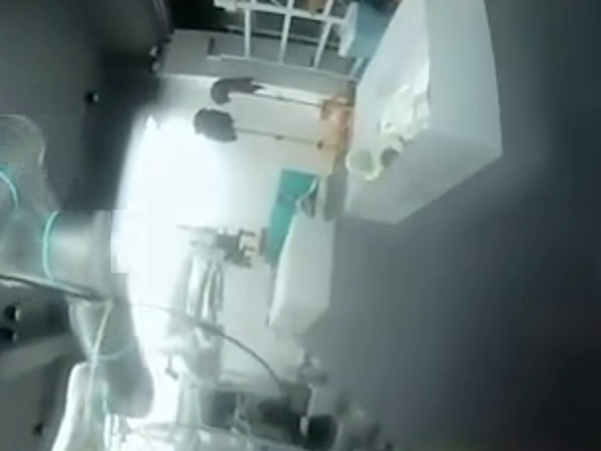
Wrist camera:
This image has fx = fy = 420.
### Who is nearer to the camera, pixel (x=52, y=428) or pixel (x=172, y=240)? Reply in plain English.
Pixel (x=172, y=240) is nearer the lens.

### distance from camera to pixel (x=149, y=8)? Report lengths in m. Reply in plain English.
It's 4.54m away.

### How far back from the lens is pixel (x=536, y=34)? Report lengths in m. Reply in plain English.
Estimated at 0.38m.

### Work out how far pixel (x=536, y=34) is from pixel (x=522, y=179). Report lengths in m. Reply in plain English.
Somewhere around 0.17m.

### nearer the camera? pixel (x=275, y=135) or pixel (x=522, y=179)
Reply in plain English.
Pixel (x=522, y=179), I think.

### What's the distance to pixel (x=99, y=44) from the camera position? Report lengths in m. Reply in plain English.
I'd say 4.20m.

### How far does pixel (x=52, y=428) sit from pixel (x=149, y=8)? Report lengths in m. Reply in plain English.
The distance is about 5.38m.

